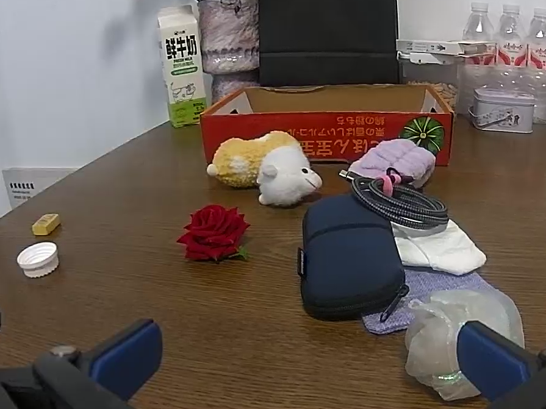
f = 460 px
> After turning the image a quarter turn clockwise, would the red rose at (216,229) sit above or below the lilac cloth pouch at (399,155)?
above
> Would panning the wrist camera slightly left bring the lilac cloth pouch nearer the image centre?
no
